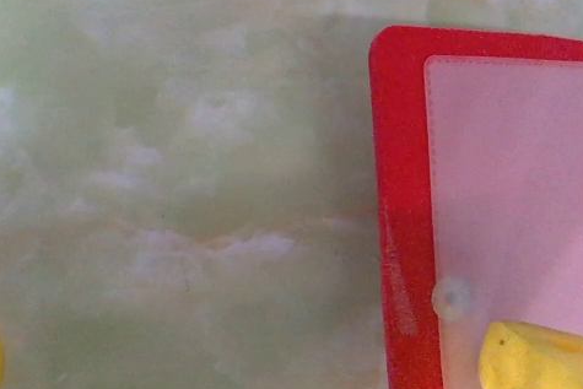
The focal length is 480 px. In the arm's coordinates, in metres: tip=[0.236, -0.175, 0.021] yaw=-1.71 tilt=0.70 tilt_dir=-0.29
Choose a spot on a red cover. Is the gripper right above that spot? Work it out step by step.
Red cover: pixel (401, 49)
Going straight down, the gripper lands at: (234, 310)
Gap right in the picture ≈ 0.037 m
Gap up in the picture ≈ 0.059 m
Picture right, in the arm's axes = (cos(yaw), sin(yaw)) = (cos(-1.71), sin(-1.71)) = (-0.139, -0.990)
Picture up, in the arm's axes = (-sin(yaw), cos(yaw)) = (0.990, -0.139)
Move = gap right × picture right + gap up × picture up = 0.037 × (-0.139, -0.990) + 0.059 × (0.990, -0.139) = (0.053, -0.045) m
New position = tip + move = (0.236, -0.175) + (0.053, -0.045) = (0.289, -0.220) m
Length of the move = √(0.053² + (-0.045)²) = 0.070 m
Lined up (within 0.02 m)? 0.070 ≥ 0.02, so no
